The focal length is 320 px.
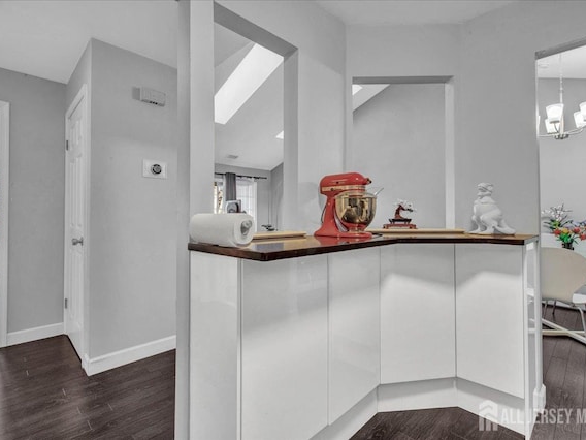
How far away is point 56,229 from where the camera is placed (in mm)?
2954

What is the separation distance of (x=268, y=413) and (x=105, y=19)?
2.47 metres

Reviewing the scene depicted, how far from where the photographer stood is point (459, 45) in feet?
7.40

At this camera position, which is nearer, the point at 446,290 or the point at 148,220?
the point at 446,290

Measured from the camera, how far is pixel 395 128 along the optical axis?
175 inches

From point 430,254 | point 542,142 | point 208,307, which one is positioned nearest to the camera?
point 208,307

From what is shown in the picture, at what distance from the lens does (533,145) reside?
196 centimetres

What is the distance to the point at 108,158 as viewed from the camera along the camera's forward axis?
2.35m

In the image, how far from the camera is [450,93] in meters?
2.31

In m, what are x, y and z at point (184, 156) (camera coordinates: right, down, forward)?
(-0.47, -0.27, 1.39)

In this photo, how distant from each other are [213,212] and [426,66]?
183cm

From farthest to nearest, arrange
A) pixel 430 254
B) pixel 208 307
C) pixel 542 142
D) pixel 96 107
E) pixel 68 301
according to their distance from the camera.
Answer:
pixel 542 142 > pixel 68 301 > pixel 96 107 > pixel 430 254 > pixel 208 307

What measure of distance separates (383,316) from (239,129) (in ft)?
11.7

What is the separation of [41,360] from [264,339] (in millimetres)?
2275

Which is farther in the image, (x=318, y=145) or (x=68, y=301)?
(x=68, y=301)

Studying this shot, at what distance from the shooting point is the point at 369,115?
15.5ft

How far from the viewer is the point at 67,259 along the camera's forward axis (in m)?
2.90

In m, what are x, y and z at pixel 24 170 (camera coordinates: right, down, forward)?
(-2.36, -0.43, 2.77)

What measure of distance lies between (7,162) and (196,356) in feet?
8.66

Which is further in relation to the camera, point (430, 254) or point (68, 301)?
point (68, 301)

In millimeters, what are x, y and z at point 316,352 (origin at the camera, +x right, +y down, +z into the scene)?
(97, 562, 1369)

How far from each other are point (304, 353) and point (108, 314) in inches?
68.8

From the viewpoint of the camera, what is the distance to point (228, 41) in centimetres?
261
